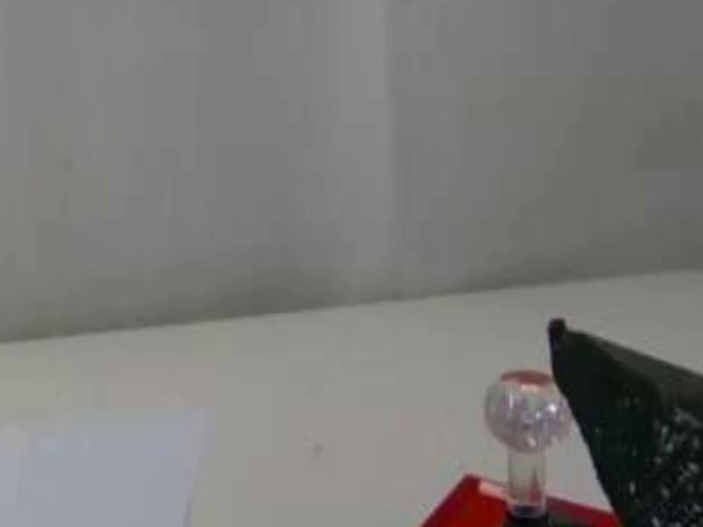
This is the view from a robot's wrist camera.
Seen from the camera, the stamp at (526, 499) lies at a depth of 27.8 centimeters.
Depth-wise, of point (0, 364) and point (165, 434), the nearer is point (165, 434).
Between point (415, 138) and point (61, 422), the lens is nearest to point (61, 422).
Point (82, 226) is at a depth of 63.9 centimeters.
